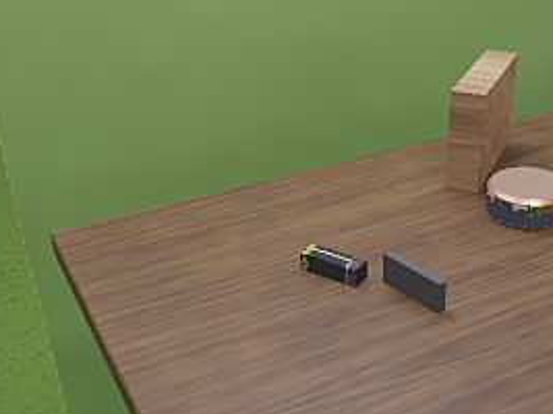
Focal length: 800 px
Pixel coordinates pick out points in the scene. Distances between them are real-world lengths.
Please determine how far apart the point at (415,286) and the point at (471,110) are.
237 mm

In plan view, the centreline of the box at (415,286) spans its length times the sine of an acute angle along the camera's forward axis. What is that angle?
52 degrees

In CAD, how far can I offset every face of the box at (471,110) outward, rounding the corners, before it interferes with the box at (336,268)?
204 mm

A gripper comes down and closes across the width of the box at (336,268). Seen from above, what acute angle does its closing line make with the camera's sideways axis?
53 degrees

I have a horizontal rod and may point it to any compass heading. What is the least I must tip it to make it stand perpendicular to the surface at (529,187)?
90 degrees

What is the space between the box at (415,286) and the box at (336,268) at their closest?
16 mm

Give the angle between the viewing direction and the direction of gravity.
62 degrees

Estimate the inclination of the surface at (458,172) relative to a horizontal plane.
90 degrees

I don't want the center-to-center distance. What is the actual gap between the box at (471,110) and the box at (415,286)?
198 mm

